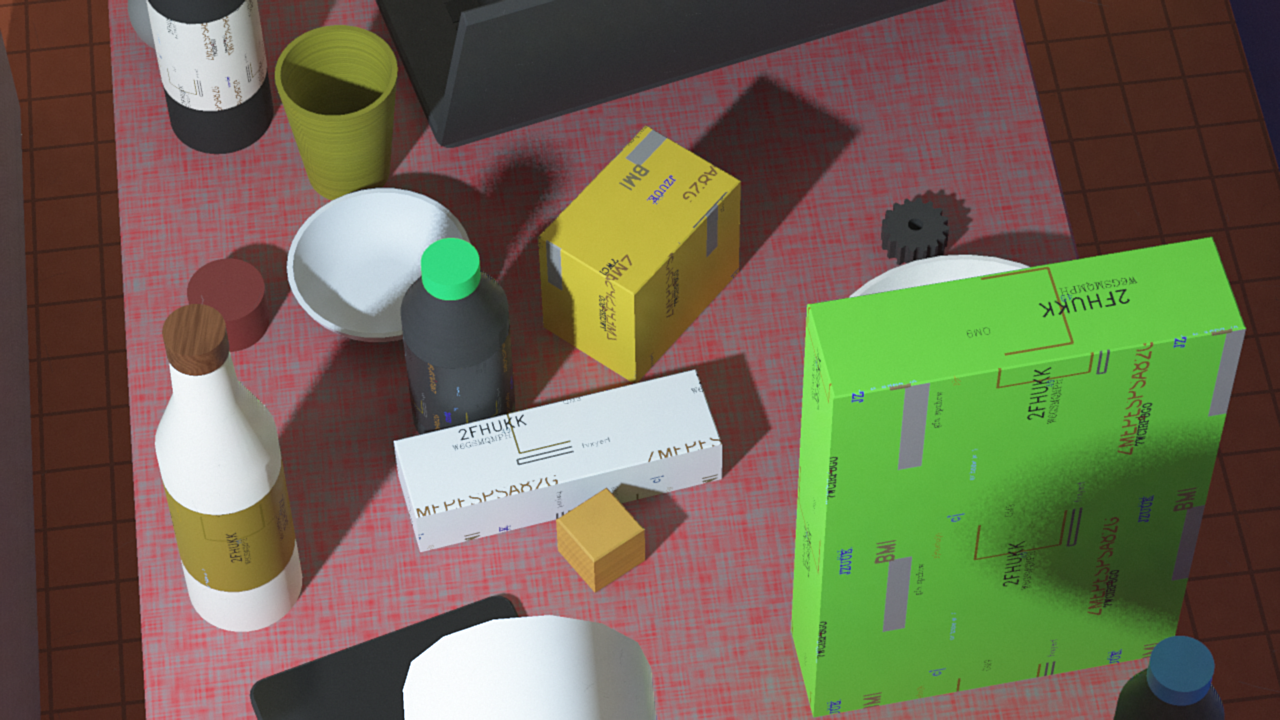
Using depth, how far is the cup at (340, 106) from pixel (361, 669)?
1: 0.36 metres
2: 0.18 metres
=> 1
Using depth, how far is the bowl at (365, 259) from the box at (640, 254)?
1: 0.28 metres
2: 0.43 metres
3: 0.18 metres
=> 3
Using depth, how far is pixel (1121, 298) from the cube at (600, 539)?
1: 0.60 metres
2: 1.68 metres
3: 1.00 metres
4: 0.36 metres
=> 4
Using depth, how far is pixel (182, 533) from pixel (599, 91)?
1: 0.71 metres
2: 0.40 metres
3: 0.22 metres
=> 2
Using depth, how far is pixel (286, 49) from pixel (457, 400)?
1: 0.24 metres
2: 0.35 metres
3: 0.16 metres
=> 1
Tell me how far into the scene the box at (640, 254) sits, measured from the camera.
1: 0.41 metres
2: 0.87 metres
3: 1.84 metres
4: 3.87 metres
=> 3
